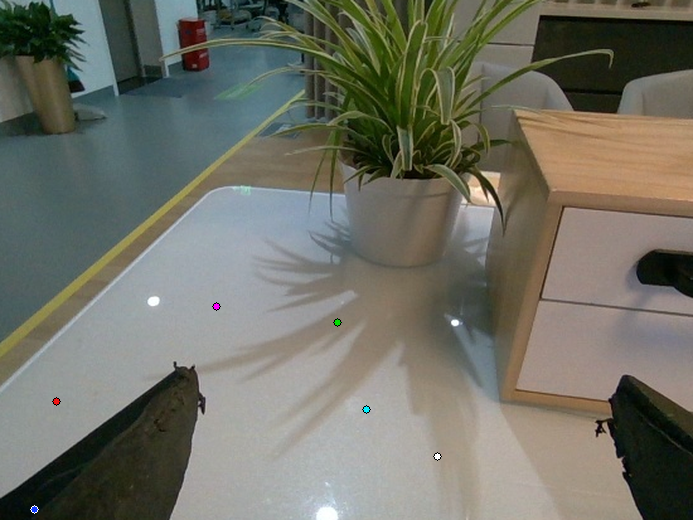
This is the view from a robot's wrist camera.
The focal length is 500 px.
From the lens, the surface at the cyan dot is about 45.4 centimetres away.
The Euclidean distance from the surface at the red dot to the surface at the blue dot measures 46.9 centimetres.
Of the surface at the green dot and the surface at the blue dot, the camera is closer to the surface at the blue dot.
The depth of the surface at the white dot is 40.9 centimetres.
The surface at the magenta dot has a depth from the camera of 59.5 centimetres.
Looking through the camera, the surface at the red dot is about 46.0 centimetres away.
